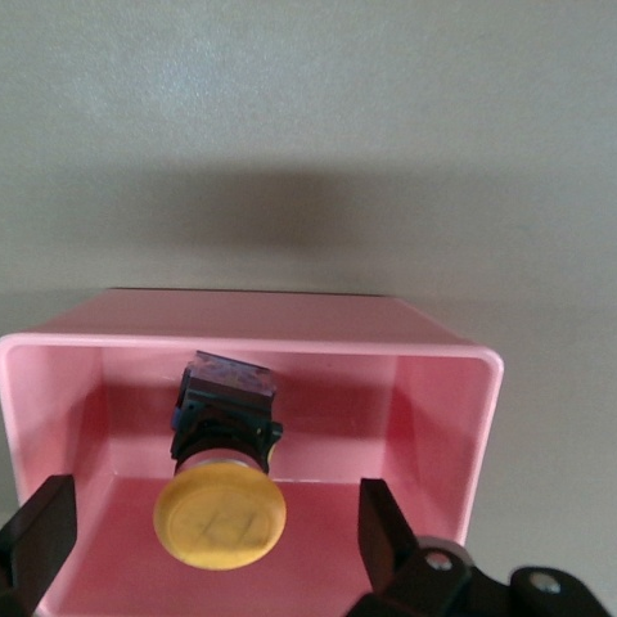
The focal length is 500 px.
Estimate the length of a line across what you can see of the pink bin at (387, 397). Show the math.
Real size: about 14.1 cm
Opposite edges: (12, 453), (482, 453)
Size in pixels = 482 - 12 = 470 px
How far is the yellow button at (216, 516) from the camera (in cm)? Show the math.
Real size: about 3.8 cm
Opposite edges: (154, 516), (284, 516)
Size in pixels = 284 - 154 = 130 px
Distance from the camera = focal length * real size / size in pixels = 500 * 3.8 / 130 = 14.6 cm
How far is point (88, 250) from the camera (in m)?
0.201
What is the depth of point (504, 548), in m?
0.252
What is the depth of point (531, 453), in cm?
23.4
